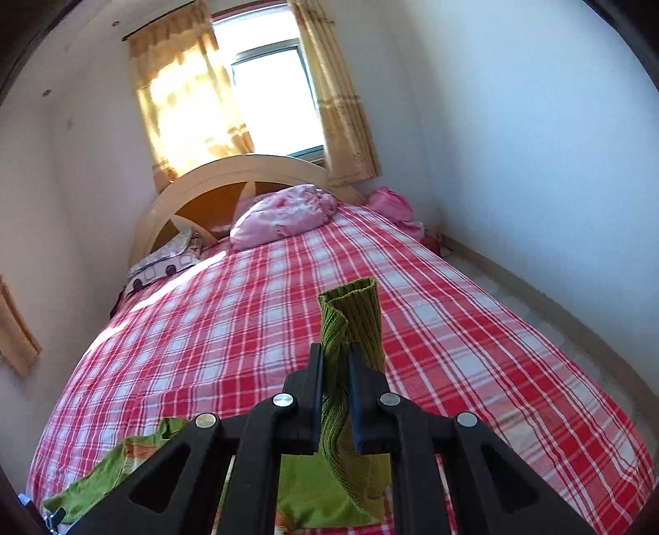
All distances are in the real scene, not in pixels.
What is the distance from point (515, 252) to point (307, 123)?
1564mm

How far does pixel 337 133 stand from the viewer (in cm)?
139.0

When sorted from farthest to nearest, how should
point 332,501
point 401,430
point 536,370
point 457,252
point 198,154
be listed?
point 457,252 → point 198,154 → point 536,370 → point 332,501 → point 401,430

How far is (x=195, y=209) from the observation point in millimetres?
1465

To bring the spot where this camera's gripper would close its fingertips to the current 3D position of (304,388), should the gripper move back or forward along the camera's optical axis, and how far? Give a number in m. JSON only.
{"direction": "back", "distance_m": 0.046}

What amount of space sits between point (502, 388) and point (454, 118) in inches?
61.61

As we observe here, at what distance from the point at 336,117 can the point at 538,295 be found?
1.61 metres

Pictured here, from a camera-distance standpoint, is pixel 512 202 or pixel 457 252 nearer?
pixel 512 202

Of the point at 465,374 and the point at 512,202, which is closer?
the point at 465,374

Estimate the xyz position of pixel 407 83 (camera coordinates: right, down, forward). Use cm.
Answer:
(56.0, -147.7, 137.6)

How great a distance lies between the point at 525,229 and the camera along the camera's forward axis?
103.9 cm

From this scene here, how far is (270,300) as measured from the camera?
29.24 inches

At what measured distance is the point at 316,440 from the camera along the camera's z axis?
0.06 m

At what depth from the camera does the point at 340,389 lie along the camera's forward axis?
0.11 metres

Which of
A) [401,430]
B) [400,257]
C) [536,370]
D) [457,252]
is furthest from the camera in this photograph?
[457,252]

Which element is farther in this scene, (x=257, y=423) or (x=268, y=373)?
(x=268, y=373)

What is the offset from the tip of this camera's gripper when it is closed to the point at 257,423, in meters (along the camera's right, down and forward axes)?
(-0.023, 0.004, -0.066)

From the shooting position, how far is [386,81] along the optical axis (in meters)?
1.35

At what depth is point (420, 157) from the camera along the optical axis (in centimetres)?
165.2

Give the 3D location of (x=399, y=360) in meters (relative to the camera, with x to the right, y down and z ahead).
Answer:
(0.125, 0.141, 0.439)

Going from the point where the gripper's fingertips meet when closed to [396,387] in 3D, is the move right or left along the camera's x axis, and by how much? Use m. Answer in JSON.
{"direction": "right", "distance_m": 0.107}

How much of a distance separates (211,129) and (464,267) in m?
1.99

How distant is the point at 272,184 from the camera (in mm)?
1491

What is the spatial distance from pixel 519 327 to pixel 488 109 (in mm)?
1200

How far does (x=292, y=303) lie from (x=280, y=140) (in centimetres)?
132.0

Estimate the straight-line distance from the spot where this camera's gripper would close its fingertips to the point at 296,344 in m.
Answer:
0.44

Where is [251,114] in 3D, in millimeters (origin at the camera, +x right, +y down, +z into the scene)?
(-536, -1132, 1359)
